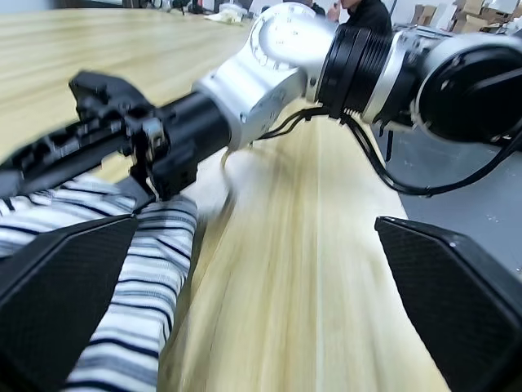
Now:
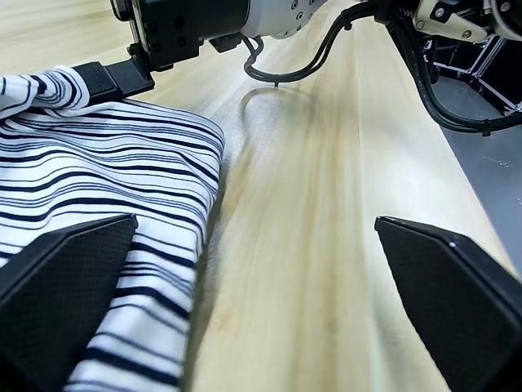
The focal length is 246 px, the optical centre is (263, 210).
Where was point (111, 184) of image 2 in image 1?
hidden
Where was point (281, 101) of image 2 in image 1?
[253, 156]
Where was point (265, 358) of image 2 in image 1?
out of view
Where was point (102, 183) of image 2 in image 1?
hidden
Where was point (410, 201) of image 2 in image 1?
[361, 253]
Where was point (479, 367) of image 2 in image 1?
on the gripper
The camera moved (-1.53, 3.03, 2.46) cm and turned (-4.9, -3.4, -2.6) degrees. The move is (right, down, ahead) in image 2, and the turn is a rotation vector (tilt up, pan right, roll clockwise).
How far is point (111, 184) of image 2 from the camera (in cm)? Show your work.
In image 1: hidden, so can't triangulate
Estimated depth ≈ 12.7 cm
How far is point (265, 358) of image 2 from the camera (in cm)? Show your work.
In image 1: out of view, so can't triangulate
Estimated depth ≈ 10.2 cm
